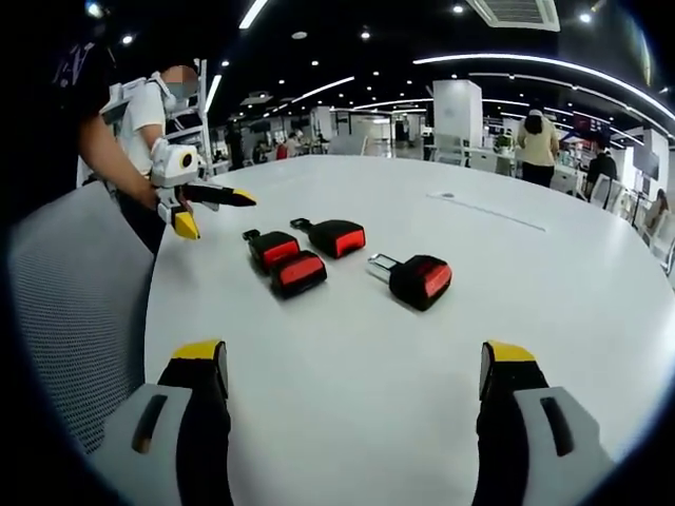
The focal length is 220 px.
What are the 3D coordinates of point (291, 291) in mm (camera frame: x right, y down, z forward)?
(-55, 40, 220)

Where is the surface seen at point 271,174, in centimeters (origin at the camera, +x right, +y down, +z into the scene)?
(-37.5, -39.1, 104.2)

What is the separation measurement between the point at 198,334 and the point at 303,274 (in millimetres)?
129

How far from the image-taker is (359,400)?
128mm

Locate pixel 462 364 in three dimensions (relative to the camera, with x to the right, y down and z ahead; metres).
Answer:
(0.091, 0.088, 0.142)

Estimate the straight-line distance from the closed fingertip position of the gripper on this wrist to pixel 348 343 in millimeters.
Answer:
51

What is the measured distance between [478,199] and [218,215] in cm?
71.6

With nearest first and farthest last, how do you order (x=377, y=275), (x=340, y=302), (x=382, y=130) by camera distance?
(x=340, y=302) → (x=377, y=275) → (x=382, y=130)

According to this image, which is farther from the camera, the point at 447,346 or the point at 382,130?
the point at 382,130

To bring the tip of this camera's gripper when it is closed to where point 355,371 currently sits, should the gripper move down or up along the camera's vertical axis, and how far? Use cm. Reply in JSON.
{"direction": "down", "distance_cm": 2.7}

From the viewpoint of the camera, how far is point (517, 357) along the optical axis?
0.06 m

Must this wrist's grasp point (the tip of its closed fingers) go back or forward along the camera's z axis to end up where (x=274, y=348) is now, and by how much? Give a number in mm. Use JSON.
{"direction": "forward", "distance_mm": 45}

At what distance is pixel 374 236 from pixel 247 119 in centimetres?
707.0

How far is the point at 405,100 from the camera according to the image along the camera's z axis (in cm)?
539.3

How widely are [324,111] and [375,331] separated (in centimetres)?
705.8

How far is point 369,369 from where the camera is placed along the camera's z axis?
5.91 inches

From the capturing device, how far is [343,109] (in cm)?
588.0

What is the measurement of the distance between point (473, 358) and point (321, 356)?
123mm

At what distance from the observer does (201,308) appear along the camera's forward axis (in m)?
0.21

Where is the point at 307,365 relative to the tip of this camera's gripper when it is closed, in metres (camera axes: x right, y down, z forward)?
(-0.034, 0.026, 0.030)

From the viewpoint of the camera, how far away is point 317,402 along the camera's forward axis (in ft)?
0.42

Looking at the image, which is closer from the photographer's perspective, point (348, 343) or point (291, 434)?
point (291, 434)

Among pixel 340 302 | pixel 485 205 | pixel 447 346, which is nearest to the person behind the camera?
pixel 447 346

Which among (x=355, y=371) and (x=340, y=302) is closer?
(x=355, y=371)

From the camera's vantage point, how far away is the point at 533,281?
21.4cm

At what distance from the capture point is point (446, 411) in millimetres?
110

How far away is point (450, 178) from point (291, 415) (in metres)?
0.89
